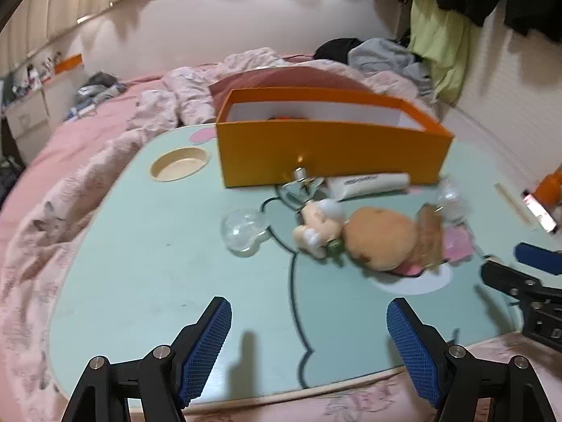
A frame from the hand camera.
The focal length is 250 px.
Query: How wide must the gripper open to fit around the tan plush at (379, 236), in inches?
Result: Looks like 2.0 inches.
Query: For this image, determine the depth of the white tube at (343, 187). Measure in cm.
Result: Approximately 22.7 centimetres.
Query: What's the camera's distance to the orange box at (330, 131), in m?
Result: 0.199 metres from the camera.
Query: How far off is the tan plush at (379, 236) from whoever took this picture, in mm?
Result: 160 millimetres from the camera.
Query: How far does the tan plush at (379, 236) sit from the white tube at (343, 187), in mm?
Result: Around 83 millimetres.
